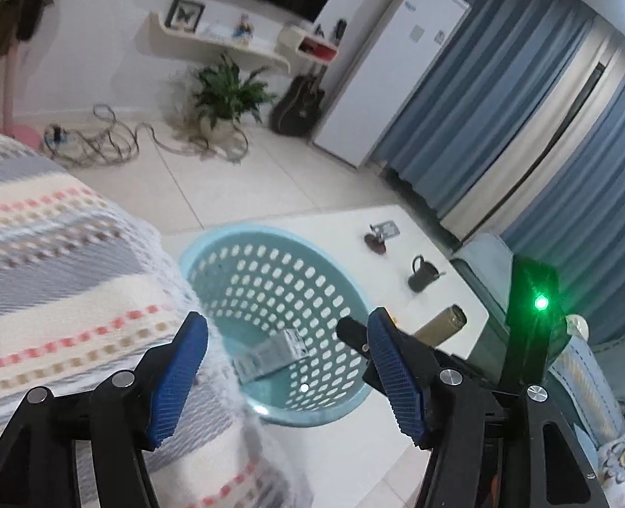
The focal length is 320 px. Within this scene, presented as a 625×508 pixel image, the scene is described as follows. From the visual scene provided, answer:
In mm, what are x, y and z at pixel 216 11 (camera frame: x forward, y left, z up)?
(1280, 498, 1323)

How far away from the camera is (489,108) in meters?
1.984

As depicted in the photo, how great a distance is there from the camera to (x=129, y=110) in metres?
1.447

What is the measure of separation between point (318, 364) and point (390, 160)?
2489 millimetres

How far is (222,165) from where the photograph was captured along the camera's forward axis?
1.653 metres

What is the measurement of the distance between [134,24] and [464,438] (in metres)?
1.780

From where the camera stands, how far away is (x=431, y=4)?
1.621m

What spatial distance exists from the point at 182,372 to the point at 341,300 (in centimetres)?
38.2

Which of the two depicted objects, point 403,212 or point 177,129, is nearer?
point 403,212

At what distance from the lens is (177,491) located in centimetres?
12.4

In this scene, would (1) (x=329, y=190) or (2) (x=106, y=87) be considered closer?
(2) (x=106, y=87)

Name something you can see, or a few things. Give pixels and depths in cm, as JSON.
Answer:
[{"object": "flat silvery packet", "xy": [271, 354], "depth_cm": 47.0}, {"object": "striped blanket", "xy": [74, 267], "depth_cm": 16.9}, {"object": "basket", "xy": [233, 241], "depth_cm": 40.2}]

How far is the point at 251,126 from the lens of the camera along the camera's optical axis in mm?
2165

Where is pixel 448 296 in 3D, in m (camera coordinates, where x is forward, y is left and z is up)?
(1.131, -0.525, -0.168)

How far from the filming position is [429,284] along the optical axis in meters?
1.110

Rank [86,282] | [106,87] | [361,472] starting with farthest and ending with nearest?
1. [106,87]
2. [361,472]
3. [86,282]

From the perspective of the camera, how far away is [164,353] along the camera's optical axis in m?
0.083

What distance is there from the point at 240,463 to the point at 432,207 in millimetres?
2621
